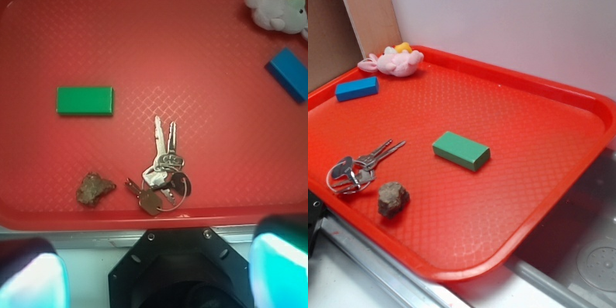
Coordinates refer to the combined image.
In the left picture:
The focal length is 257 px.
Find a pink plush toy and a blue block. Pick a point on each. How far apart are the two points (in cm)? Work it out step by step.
Pink plush toy: at (280, 8), depth ≈ 26.5 cm
Blue block: at (294, 75), depth ≈ 28.3 cm
Gap across the image ≈ 7.2 cm
Depth gap = 28.3 - 26.5 = 1.8 cm
Total distance = √(gap across the image² + depth gap²) = √(7.2² + 1.8²) = 7.4 cm
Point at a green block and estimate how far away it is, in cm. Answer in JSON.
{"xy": [84, 101], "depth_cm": 27.5}
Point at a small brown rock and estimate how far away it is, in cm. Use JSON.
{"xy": [94, 189], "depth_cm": 25.7}
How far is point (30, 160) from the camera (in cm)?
28.5
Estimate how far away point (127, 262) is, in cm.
26.8
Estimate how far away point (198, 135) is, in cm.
28.8
